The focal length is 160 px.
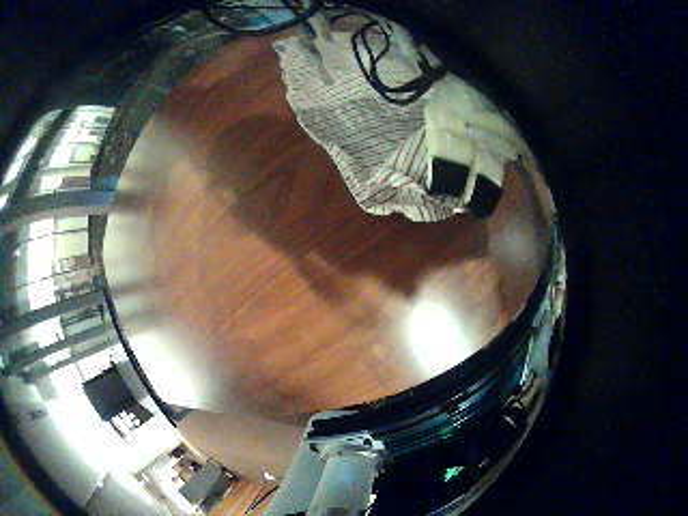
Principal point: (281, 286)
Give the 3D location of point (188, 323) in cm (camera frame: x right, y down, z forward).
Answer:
(-12.5, 5.1, 19.7)

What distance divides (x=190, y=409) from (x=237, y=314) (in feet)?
3.188

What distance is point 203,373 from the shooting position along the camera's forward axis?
21.1 cm

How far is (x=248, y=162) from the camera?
119mm

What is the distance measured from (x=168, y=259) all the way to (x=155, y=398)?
89.3 centimetres

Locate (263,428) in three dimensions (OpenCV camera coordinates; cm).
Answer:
(-16.0, 137.5, 121.5)

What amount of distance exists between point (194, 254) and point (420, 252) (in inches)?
8.09

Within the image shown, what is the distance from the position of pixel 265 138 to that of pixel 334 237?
0.107 meters

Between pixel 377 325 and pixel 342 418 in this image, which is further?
pixel 342 418

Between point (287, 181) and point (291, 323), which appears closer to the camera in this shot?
point (287, 181)

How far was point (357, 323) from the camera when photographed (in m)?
0.111

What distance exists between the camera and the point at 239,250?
139 millimetres

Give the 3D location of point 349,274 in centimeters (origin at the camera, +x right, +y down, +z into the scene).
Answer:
(4.8, -0.8, 10.7)

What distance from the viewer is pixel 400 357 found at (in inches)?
3.95

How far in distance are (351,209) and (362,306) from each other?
6.8 centimetres

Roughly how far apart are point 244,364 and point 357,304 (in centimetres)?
13.6

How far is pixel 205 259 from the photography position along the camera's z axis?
159 mm

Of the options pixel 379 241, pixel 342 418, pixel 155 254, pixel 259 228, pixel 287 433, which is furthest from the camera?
pixel 287 433

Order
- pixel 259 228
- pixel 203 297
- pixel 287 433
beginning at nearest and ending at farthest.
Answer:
pixel 259 228, pixel 203 297, pixel 287 433

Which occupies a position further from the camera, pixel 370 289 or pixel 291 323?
pixel 291 323

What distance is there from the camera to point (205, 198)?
5.71 inches

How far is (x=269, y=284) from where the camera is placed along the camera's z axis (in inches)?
5.27

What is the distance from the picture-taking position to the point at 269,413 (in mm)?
172
